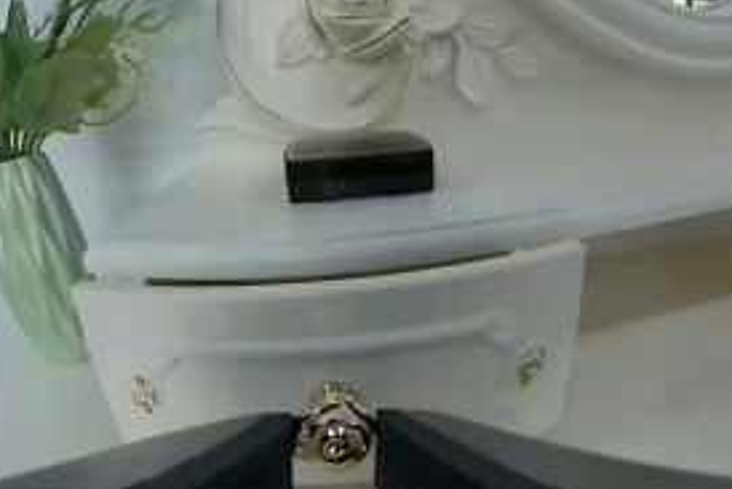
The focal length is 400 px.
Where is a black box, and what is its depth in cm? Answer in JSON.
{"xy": [359, 164], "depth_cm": 16.2}
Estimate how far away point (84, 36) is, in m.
0.16
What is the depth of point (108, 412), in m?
0.17
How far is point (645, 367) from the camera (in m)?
0.17
